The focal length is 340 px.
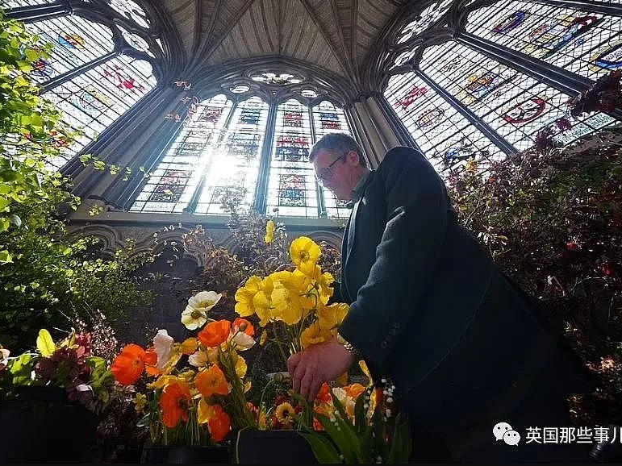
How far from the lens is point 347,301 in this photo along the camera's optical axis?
49.2 inches

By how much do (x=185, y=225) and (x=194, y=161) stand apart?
2679 millimetres

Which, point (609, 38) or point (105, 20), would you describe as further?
point (105, 20)

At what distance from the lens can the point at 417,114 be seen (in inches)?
338

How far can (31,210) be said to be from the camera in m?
3.38

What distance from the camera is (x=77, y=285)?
122 inches

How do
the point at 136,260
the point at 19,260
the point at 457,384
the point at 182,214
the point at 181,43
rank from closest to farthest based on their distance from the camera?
the point at 457,384
the point at 19,260
the point at 136,260
the point at 182,214
the point at 181,43

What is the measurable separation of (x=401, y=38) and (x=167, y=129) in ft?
27.2

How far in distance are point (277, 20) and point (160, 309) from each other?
12.0 meters

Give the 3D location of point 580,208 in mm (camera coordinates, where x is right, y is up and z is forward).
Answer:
(1751, 161, 2263)

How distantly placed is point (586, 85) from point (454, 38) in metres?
5.08

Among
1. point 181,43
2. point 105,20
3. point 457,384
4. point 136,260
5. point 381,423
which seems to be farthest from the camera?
point 181,43

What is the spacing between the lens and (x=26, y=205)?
334 cm

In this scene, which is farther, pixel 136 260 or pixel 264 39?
pixel 264 39

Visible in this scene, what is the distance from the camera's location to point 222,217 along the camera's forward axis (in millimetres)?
5478

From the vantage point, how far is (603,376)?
1745mm

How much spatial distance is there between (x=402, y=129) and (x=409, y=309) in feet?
26.9

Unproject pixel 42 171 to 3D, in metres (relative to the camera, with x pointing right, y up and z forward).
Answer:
(-1.78, 0.41, 2.21)

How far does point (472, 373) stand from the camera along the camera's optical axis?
836mm

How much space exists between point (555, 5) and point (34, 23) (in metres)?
11.0

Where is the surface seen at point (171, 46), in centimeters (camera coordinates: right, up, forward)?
(-457, 611, 1103)

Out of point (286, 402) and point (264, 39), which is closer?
point (286, 402)

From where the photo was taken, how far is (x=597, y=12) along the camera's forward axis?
20.7 feet
